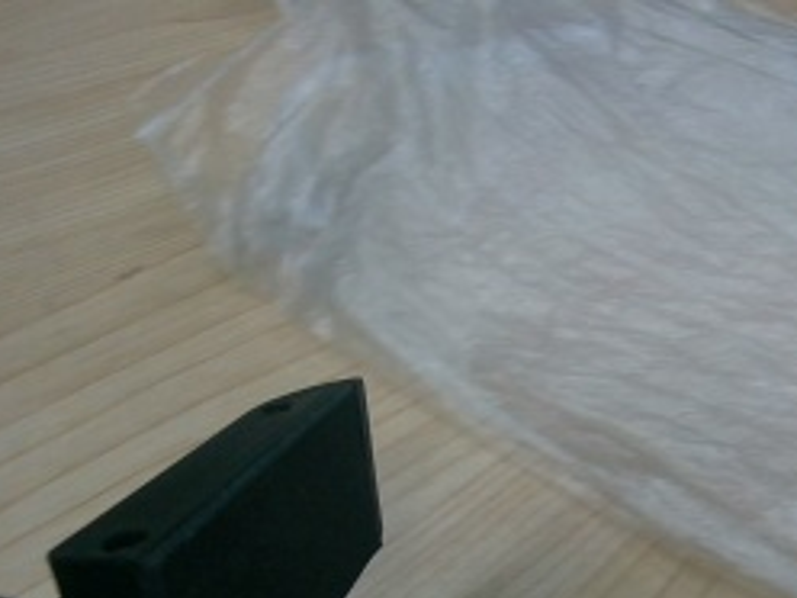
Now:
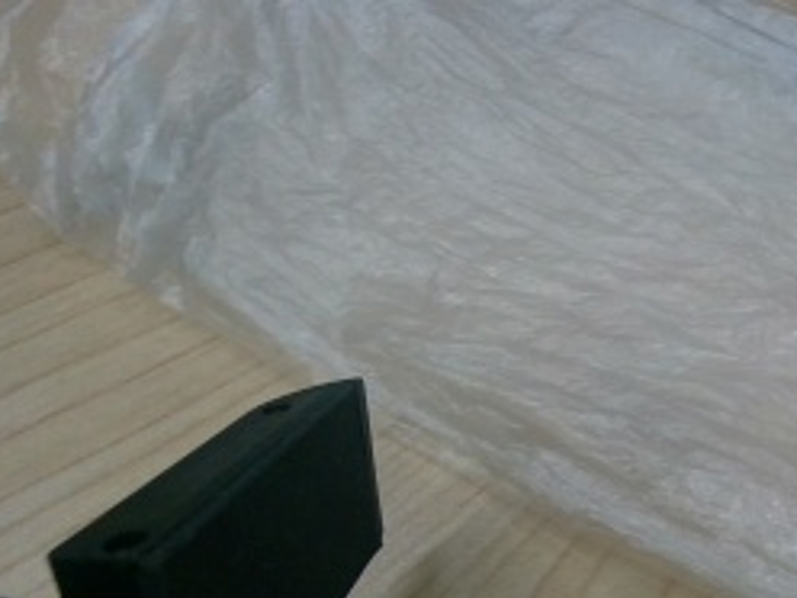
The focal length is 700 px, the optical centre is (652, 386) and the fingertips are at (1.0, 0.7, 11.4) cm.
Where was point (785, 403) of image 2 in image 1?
out of view
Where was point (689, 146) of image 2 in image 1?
[788, 193]
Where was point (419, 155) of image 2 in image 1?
[537, 202]
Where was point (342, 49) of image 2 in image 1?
[471, 107]
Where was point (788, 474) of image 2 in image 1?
out of view
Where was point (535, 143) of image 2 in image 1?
[643, 190]
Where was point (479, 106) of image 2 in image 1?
[592, 156]
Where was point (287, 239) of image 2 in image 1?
[422, 277]
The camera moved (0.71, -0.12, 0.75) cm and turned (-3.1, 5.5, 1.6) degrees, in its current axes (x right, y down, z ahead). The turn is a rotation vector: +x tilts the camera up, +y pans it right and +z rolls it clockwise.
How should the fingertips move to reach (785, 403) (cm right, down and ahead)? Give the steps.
Match in image 1: out of view, so can't triangulate
Depth by eye ≈ 13.0 cm
Right of the camera = (x - centre x) · depth / focal length = (785 - 652) · 13.0 / 700 = 2.5 cm
Down from the camera = (y - centre y) · depth / focal length = (403 - 386) · 13.0 / 700 = 0.3 cm
Offset = (right, down, depth) - fingertips = (2.5, 0.3, 13.0) - (1.0, 0.7, 11.4) = (1.5, -0.4, 1.6) cm
Between the fingers? no
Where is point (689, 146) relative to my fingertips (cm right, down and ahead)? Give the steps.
Match in image 1: (788, 193)
Lens distortion: small
Corrected for the turn = (788, 193) rotated by (3.1, -5.5, -1.6) degrees = (715, 152)
Disparity in x = 715 - 689 = 26 px
Pixels from centre = 715 - 652 = 63 px
Depth = (focal length · move right - pixels from centre · move ahead) / disparity = (700 · 0.71 - 63 · 0.75) / 26 = (497 - 47.25) / 26 = 449.75 / 26 = 17.3 cm
Right of the camera = (x - centre x) · depth / focal length = (689 - 652) · 17.3 / 700 = 0.9 cm
Down from the camera = (y - centre y) · depth / focal length = (146 - 386) · 17.3 / 700 = -5.9 cm
Offset = (right, down, depth) - fingertips = (0.9, -5.9, 17.3) - (1.0, 0.7, 11.4) = (-0.1, -6.6, 5.9) cm
Between the fingers? no
